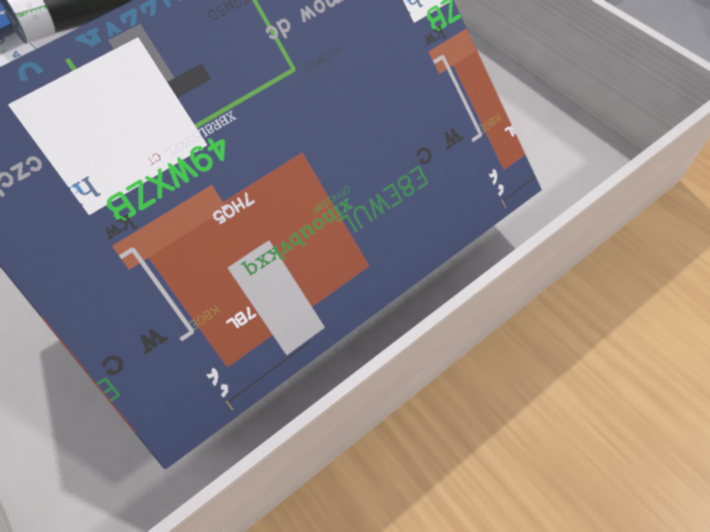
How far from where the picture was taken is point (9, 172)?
19.9 centimetres

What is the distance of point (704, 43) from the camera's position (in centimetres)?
155.8

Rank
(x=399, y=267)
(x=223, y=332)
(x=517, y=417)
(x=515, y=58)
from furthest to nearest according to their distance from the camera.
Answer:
(x=515, y=58) → (x=517, y=417) → (x=399, y=267) → (x=223, y=332)

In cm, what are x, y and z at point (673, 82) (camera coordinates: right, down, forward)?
(16.8, -9.7, 30.5)

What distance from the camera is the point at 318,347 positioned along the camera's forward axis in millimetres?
247

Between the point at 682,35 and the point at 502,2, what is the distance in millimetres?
1520

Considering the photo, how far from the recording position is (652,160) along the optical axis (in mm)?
267

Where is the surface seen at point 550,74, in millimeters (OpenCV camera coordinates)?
(127, -124, 374)

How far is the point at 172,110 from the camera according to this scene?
0.217m

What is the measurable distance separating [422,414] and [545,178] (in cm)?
16.3

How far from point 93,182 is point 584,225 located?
0.212m

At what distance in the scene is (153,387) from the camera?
22.4cm

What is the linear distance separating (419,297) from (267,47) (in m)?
0.152

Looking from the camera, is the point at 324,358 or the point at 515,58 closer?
the point at 324,358

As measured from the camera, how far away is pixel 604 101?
350mm

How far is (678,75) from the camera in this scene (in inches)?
11.83

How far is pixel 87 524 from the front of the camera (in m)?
0.269

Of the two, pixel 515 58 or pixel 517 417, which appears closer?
pixel 517 417

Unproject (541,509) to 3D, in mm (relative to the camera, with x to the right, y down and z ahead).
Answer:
(85, 110, 261)

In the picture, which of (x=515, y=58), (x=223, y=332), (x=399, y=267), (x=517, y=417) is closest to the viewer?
(x=223, y=332)

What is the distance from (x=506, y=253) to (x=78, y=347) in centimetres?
22.1

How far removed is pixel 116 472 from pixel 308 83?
0.204 meters
